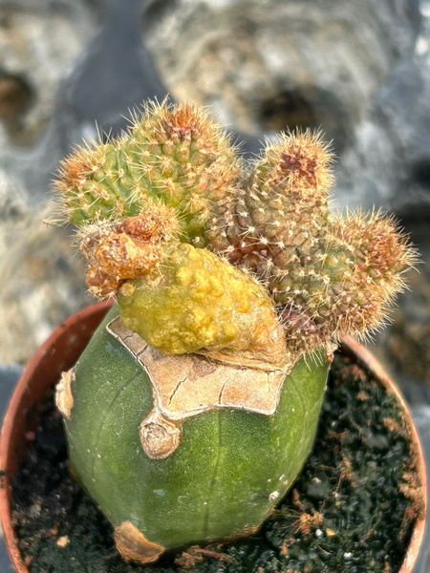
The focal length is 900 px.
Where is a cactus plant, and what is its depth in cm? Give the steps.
Location: (208, 320)
Edge pixels: (151, 561), (224, 133)
Span in pixels = √((224 - 151)² + (561 - 133)²) = 434 px
Real span ≈ 7.0 cm
Depth = focal length × real span / span in pixels = 900 × 7.0 / 434 = 14.5 cm
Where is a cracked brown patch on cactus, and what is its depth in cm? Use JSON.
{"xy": [136, 544], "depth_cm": 15.9}
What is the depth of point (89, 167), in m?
0.142
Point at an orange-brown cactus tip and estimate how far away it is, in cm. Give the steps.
Location: (299, 161)
Edge pixels: (263, 157), (331, 166)
Span in pixels = √((331 - 263)² + (166 - 157)²) = 69 px
Real span ≈ 1.1 cm
Depth = focal length × real span / span in pixels = 900 × 1.1 / 69 = 14.3 cm
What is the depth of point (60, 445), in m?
0.186
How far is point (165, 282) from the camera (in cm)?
13.2
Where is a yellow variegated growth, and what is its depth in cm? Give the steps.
Location: (202, 307)
Edge pixels: (123, 285), (282, 336)
Span in pixels = √((282 - 123)² + (336 - 285)²) = 167 px
Real span ≈ 2.5 cm
Depth = focal length × real span / span in pixels = 900 × 2.5 / 167 = 13.5 cm
